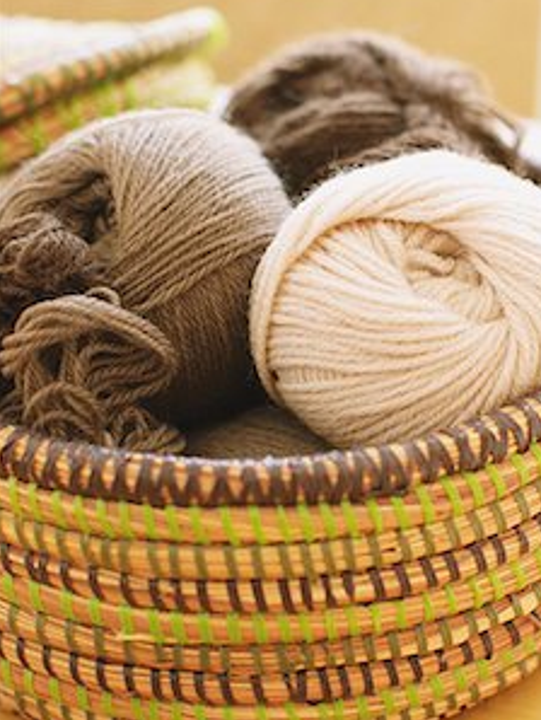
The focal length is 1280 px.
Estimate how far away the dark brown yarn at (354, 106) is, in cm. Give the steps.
Endpoints: (229, 123), (485, 89)
Physical size ≈ 11.8 cm
Size in the image = √((485 - 229)² + (123 - 89)²) = 258 px
Distance from the camera = focal length × physical size / size in the image = 1280 × 11.8 / 258 = 58.5 cm
